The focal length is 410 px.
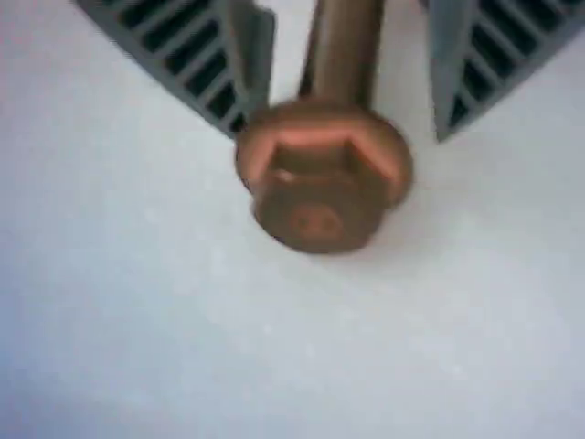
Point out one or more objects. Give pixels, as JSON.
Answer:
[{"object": "copper bolt", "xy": [320, 177]}, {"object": "white paper", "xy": [273, 357]}]

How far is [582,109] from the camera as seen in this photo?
12.7 cm
